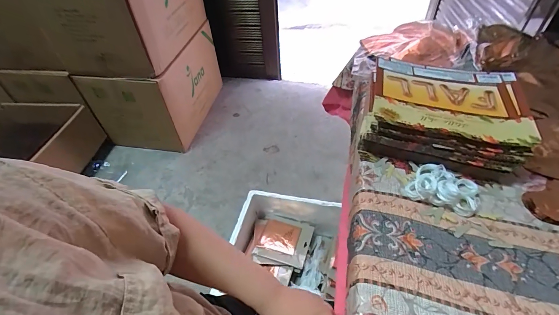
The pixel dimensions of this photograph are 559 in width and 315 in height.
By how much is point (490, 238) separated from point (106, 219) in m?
0.42

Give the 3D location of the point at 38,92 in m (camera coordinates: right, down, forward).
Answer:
(-1.145, -0.309, 1.328)

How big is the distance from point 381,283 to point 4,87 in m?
1.82

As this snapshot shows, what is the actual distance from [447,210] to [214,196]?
109.6cm

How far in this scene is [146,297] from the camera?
0.679 ft

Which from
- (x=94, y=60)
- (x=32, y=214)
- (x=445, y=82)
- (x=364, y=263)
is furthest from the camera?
(x=94, y=60)

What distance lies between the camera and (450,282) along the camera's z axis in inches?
12.63

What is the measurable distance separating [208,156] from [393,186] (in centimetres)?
121.9

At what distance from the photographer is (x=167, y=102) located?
4.961 feet

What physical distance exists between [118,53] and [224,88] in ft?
2.35

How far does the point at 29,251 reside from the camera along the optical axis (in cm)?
16.4

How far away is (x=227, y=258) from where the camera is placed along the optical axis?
0.38 meters

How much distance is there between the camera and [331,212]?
946mm

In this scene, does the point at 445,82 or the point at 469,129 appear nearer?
the point at 469,129

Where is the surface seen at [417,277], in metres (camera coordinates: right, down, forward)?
(0.151, 0.133, 0.323)

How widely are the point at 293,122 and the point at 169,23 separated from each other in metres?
0.77

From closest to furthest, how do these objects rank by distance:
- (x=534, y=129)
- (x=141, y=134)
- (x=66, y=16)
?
(x=534, y=129) → (x=66, y=16) → (x=141, y=134)

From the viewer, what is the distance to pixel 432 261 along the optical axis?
1.100 feet

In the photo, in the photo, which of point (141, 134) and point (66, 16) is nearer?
point (66, 16)

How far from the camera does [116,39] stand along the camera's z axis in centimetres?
107.4

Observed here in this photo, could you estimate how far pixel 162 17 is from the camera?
1.15 meters

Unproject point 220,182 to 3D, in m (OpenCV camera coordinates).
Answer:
(-0.287, 0.121, 1.376)

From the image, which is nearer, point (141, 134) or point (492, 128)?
point (492, 128)
